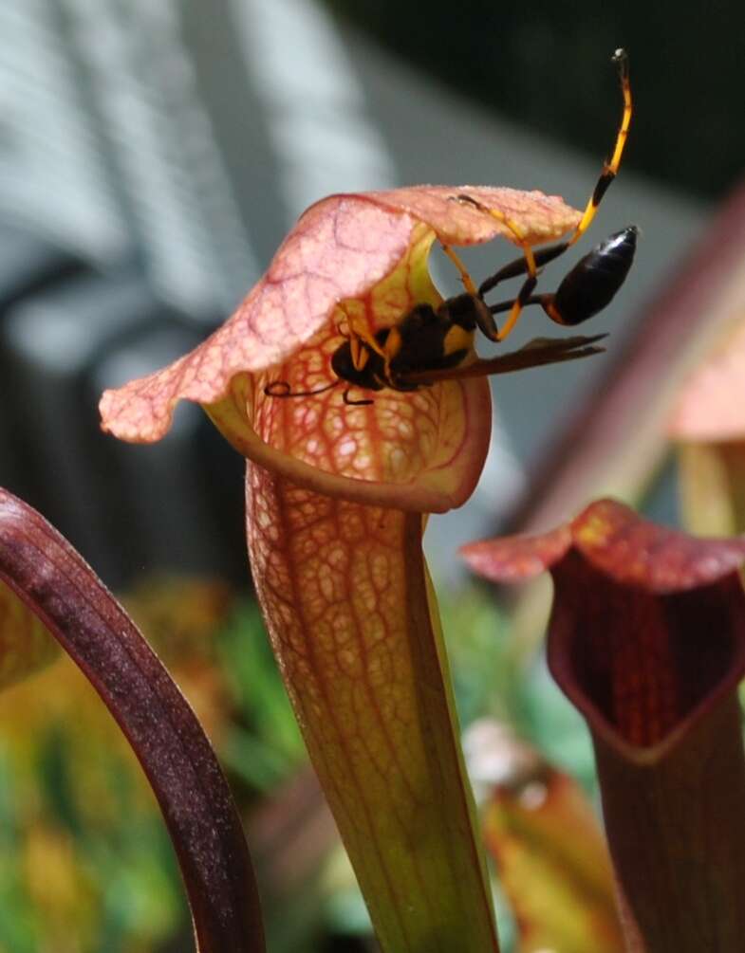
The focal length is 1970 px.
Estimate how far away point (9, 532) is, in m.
0.21
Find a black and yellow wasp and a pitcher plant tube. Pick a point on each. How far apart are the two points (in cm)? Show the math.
Black and yellow wasp: at (468, 310), depth ≈ 21.3 cm
Pitcher plant tube: at (370, 512), depth ≈ 21.9 cm
Offset across the image ≈ 2.4 cm
Depth offset = 21.9 − 21.3 = 0.6 cm
Total distance = √(offset across the image² + depth offset²) = √(2.4² + 0.6²) = 2.5 cm
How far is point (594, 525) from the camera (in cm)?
22.4
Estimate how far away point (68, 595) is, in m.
0.21
